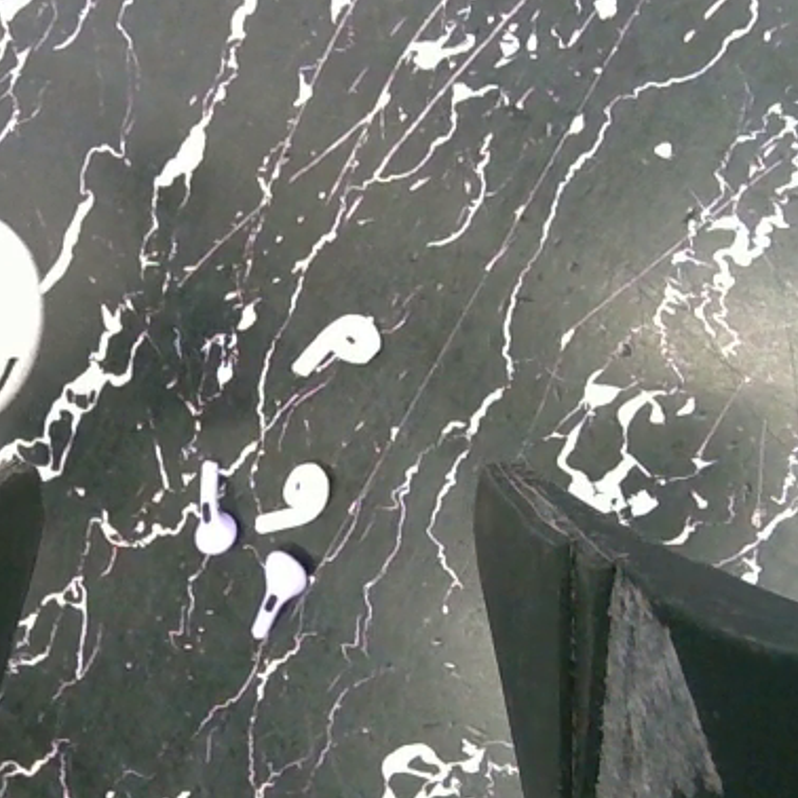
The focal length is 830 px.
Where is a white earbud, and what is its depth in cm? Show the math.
Pixel: (349, 338)
Edge pixels: (303, 351), (378, 335)
Apparent size = sqrt((378 - 303)^2 + (351 - 335)^2) = 77 px
Real size: about 2.8 cm
Distance = focal length * real size / apparent size = 830 * 2.8 / 77 = 30.2 cm
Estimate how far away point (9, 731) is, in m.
0.35
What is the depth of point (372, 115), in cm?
28.4
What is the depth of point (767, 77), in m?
0.23
